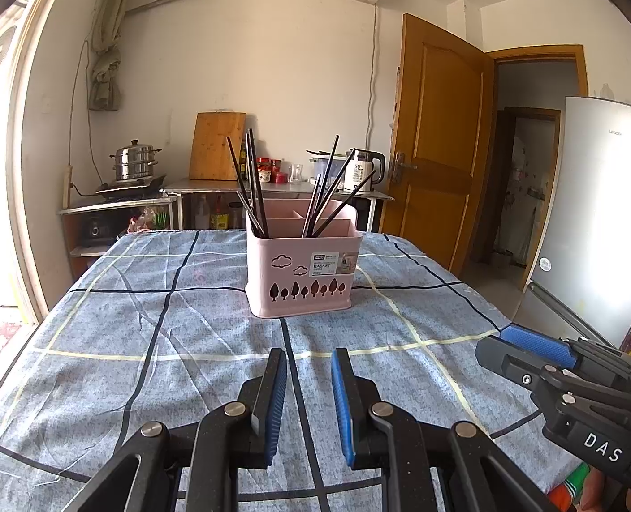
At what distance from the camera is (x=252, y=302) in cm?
37.7

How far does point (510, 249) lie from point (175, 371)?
4067mm

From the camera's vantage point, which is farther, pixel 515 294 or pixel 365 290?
pixel 515 294

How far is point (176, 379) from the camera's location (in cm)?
23.0

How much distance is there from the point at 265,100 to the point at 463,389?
1775mm

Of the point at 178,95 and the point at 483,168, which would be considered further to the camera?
the point at 483,168

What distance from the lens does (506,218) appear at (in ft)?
9.658

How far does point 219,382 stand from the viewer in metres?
0.237

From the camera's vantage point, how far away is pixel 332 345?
316mm

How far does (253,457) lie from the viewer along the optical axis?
59 mm

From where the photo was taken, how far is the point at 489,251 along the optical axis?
299.3cm

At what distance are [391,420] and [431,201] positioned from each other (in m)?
1.776

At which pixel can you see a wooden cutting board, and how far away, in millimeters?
(217,147), 1510 millimeters

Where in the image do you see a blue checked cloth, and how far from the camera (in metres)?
(207,330), 0.309 metres

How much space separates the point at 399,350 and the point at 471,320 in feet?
0.552

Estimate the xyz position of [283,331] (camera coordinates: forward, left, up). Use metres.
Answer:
(0.326, 0.039, -0.092)

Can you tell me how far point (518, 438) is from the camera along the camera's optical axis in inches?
6.91

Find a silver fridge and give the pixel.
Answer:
(605,222)

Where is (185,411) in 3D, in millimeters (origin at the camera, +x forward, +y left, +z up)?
(197, 117, -136)

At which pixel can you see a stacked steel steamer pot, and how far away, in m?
(135, 160), 1.180 m
